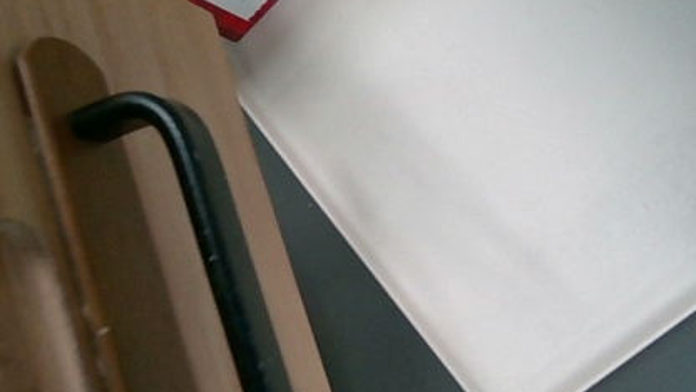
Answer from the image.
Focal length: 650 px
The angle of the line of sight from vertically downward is 20°.
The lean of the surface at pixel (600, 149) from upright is 89°.
